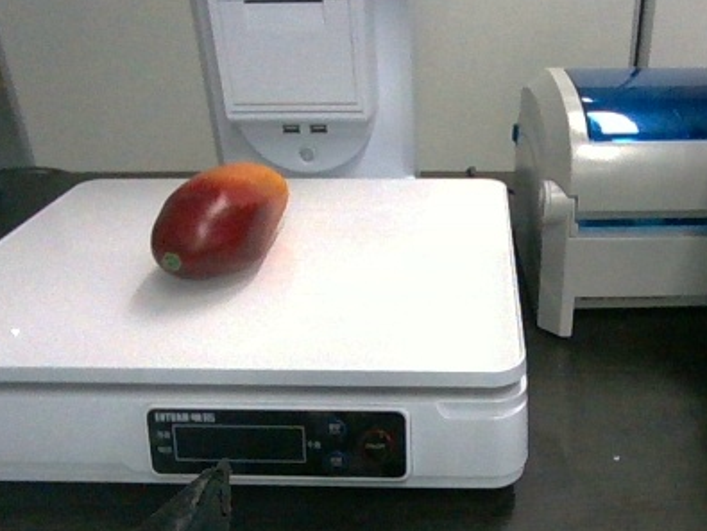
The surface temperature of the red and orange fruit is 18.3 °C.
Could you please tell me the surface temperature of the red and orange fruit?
It is 18.3 °C.
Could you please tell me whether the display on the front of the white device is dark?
Yes, the display on the front of the white device is dark.
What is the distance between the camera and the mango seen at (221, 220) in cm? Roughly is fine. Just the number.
42
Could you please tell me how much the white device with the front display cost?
I can't tell its price.
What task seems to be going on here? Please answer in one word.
Weighing
